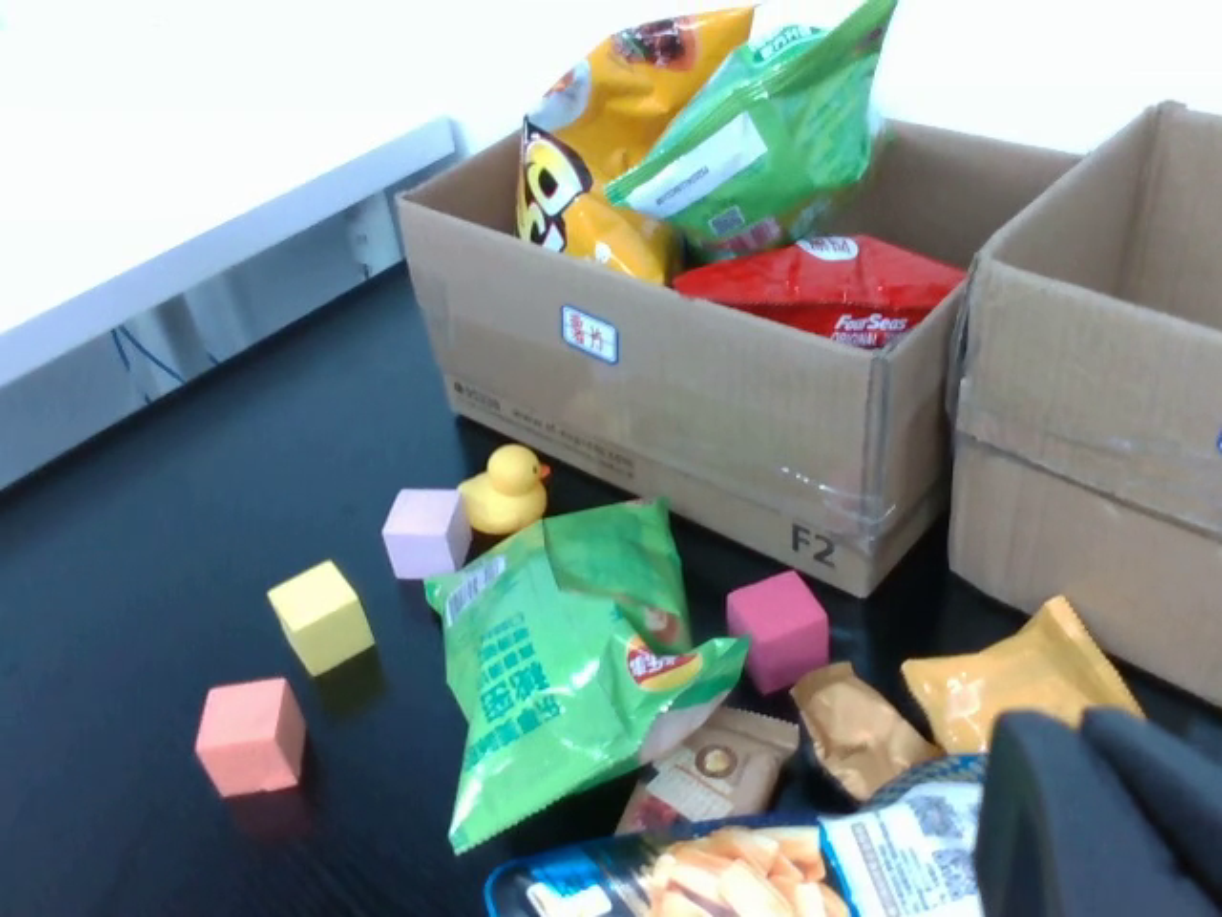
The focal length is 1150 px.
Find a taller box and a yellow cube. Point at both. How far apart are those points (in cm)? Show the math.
Taller box: at (799, 444), depth ≈ 54.6 cm
Yellow cube: at (319, 612), depth ≈ 57.7 cm
Difference in the image plane ≈ 24.8 cm
Depth difference = 57.7 - 54.6 = 3.1 cm
Distance = sqrt(difference in the image plane^2 + depth difference^2) = sqrt(24.8^2 + 3.1^2) = 25.0 cm
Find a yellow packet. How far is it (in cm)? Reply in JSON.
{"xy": [1051, 669], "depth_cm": 51.7}
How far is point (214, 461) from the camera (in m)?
0.725
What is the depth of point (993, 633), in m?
0.570
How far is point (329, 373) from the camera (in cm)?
78.8
